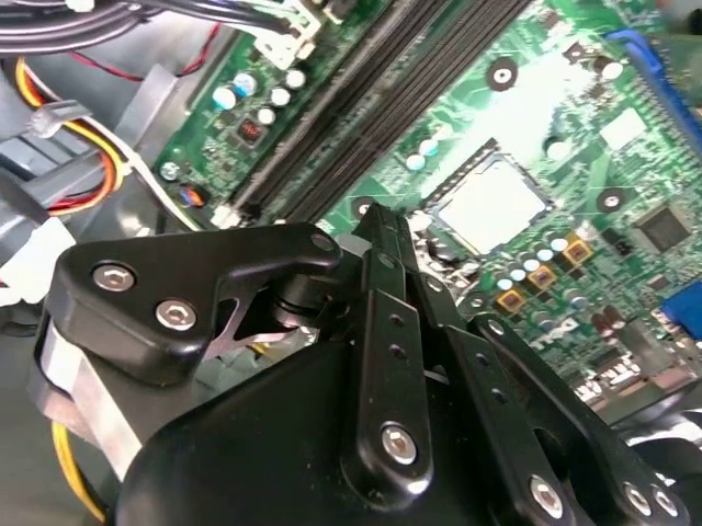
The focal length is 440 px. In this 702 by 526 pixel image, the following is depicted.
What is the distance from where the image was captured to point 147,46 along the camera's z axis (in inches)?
6.75

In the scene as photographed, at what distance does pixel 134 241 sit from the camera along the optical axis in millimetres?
82

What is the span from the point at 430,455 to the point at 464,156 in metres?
0.14

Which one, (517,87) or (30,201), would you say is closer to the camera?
(30,201)

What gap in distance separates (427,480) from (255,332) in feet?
0.19

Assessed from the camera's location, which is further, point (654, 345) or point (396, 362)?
point (654, 345)

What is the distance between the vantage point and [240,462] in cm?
5.7

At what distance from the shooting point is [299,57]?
14.2cm

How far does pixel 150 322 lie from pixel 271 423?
2.5 centimetres

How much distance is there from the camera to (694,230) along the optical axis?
19.2cm

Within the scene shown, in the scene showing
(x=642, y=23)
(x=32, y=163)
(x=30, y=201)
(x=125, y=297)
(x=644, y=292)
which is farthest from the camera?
(x=644, y=292)

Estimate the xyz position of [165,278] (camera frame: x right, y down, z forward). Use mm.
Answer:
(-33, 3, 78)

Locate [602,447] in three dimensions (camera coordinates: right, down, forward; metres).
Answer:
(0.053, 0.039, 0.089)

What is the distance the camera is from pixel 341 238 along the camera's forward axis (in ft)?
0.43

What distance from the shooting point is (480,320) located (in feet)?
0.40

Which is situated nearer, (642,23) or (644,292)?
(642,23)

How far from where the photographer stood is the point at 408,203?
0.19 m

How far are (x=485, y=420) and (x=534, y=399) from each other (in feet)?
0.11

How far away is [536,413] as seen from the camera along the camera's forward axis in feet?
0.33

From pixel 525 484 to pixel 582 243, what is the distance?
0.491 feet

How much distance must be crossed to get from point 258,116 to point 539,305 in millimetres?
160

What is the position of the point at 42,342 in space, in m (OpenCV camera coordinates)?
(-0.054, 0.015, 0.076)

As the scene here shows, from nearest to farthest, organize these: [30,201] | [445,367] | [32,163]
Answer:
[445,367] → [30,201] → [32,163]
